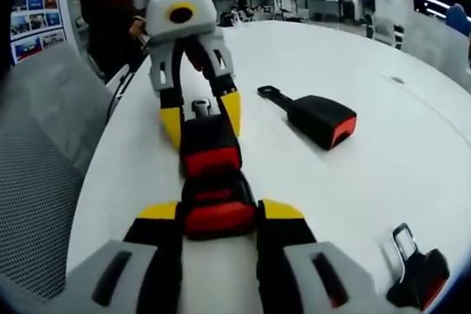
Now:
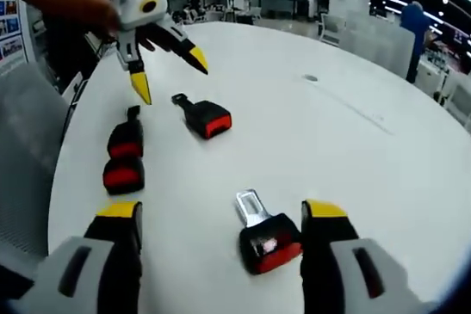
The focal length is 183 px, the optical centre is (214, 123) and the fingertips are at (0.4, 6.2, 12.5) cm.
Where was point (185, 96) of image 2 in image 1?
[276, 89]
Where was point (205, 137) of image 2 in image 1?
[326, 145]
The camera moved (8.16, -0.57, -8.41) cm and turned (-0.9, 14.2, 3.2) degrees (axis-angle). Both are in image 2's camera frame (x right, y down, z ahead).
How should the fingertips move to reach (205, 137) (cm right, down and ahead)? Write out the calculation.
In image 1: (326, 145)
Lens distortion: too large to triangulate
Estimated depth ≈ 25.8 cm
Right of the camera = (x - centre x) × depth / focal length = (205 - 214) × 25.8 / 183 = -1.3 cm
Down from the camera = (y - centre y) × depth / focal length = (137 - 123) × 25.8 / 183 = 2.0 cm
Offset = (right, down, depth) - fingertips = (-1.3, 2.0, 25.8) - (0.4, 6.2, 12.5) = (-1.7, -4.2, 13.3) cm
Between the fingers? no
